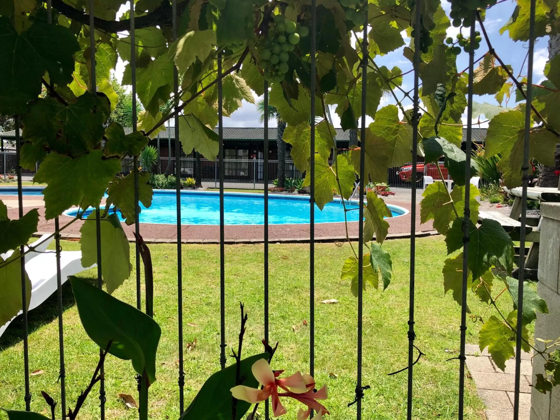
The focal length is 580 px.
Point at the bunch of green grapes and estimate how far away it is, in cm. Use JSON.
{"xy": [279, 47], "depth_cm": 116.5}
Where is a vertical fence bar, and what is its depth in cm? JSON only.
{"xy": [222, 217], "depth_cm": 146.1}
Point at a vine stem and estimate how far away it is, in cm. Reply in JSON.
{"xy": [337, 177], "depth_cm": 146.6}
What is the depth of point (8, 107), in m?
1.12
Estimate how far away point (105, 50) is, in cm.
164.3
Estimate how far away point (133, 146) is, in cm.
121.5
